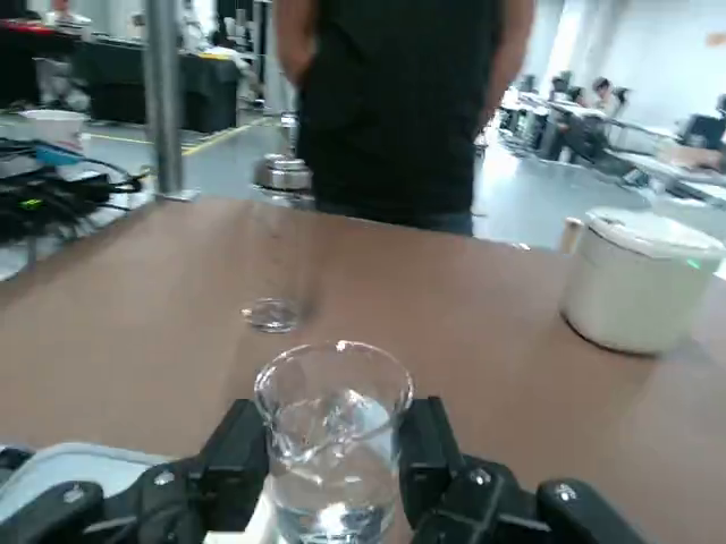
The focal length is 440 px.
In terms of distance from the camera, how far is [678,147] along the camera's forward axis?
2.24 m

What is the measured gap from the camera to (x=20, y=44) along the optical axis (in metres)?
4.92

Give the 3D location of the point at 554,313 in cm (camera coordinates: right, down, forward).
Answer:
(24.6, 4.8, 57.4)

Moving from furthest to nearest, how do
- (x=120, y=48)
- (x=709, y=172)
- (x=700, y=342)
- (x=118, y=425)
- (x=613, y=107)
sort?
(x=613, y=107)
(x=120, y=48)
(x=709, y=172)
(x=700, y=342)
(x=118, y=425)

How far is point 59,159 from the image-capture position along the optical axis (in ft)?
2.11

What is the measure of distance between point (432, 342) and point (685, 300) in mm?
275

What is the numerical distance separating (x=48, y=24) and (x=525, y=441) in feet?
23.03

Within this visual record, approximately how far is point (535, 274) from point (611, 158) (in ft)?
19.59

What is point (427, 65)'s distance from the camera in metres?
0.70

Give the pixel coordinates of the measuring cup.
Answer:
(334, 391)

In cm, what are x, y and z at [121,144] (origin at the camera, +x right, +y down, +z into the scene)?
(-258.0, -139.7, 459.4)

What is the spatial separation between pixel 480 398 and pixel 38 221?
0.58 meters

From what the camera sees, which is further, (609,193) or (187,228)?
(609,193)

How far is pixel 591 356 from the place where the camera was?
492mm

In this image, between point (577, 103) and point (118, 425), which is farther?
point (577, 103)

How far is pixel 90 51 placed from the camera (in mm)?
4937

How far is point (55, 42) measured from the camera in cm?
497.9

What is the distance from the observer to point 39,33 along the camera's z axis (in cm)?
492.8
